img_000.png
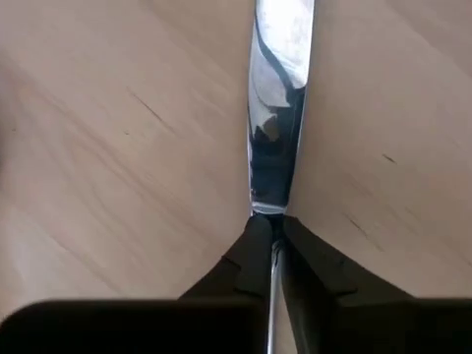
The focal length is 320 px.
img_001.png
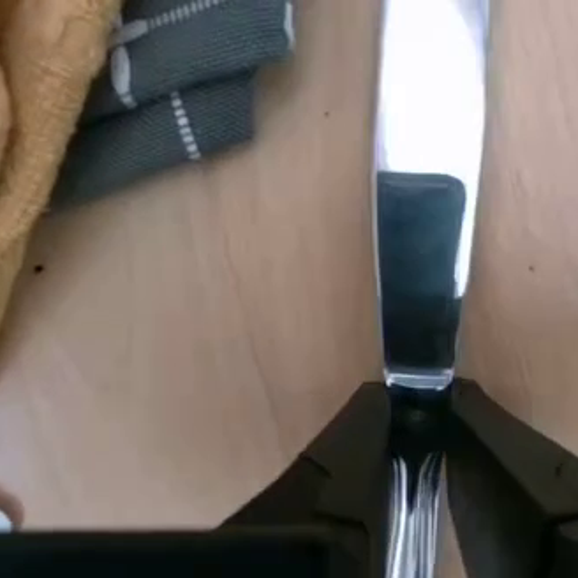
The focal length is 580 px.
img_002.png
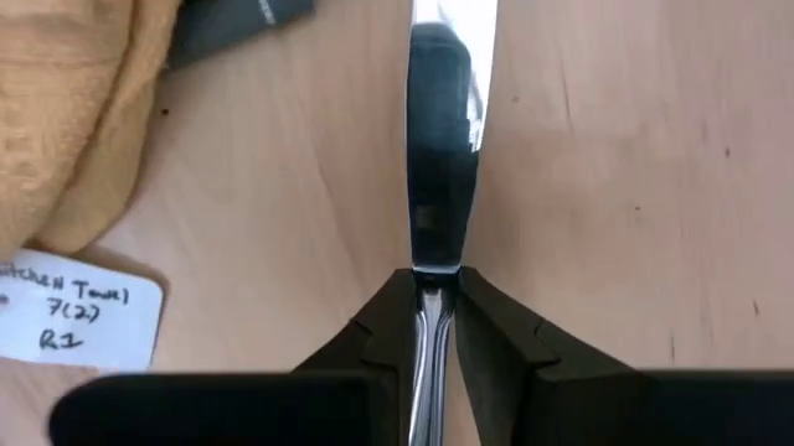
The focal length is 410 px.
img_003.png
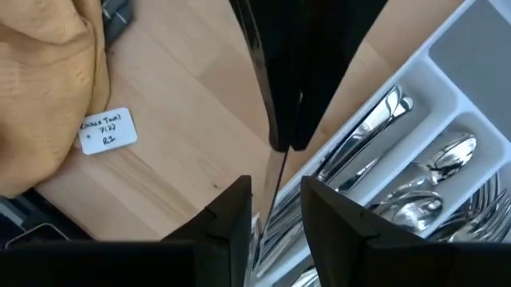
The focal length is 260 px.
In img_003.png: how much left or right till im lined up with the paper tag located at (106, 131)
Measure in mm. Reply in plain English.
Roughly 153 millimetres to the left for the paper tag located at (106, 131).

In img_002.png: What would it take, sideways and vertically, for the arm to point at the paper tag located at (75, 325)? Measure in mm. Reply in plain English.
Jog 109 millimetres to the left and 16 millimetres down.

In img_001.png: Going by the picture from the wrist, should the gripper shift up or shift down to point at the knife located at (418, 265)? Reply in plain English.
Head up to aim at the knife located at (418, 265).

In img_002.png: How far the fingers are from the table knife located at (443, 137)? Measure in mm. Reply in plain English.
About 43 millimetres.

